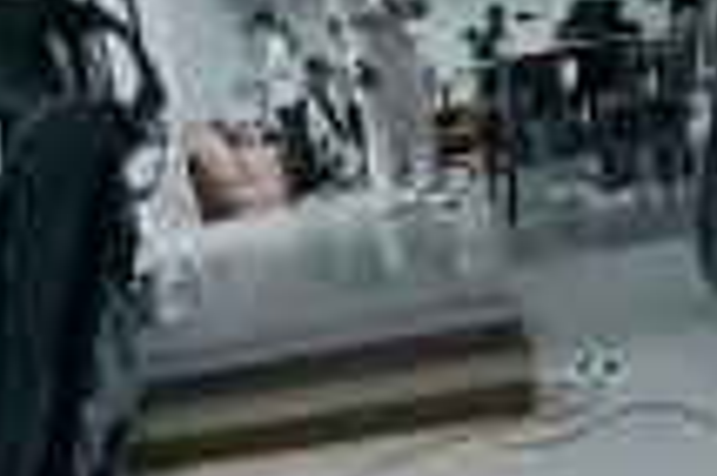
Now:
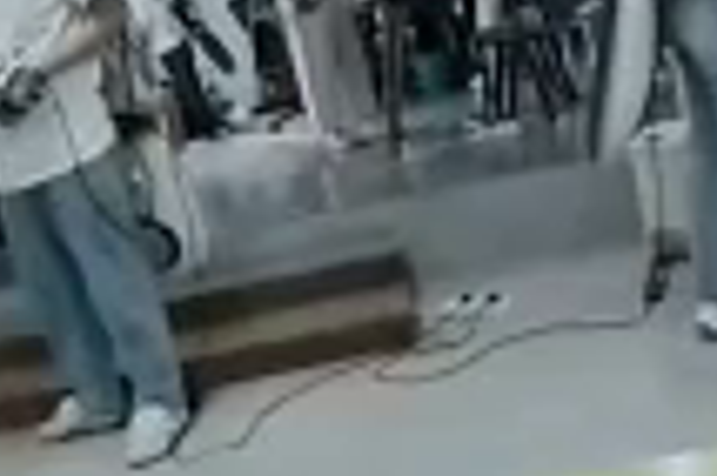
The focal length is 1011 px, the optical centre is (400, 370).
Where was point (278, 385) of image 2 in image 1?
[393, 446]
